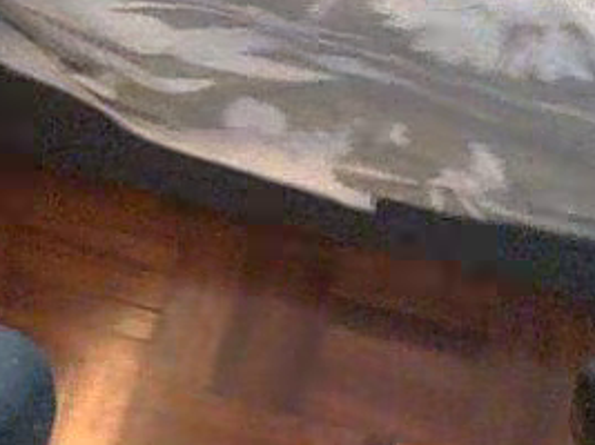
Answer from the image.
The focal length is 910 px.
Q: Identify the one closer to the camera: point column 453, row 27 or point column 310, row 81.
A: point column 453, row 27
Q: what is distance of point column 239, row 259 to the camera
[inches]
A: 27.0 inches
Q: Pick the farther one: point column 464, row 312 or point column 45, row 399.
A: point column 464, row 312
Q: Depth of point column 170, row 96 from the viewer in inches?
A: 17.9 inches
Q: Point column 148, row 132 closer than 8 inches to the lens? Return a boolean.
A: false
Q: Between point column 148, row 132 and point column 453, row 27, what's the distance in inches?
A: 7.9 inches
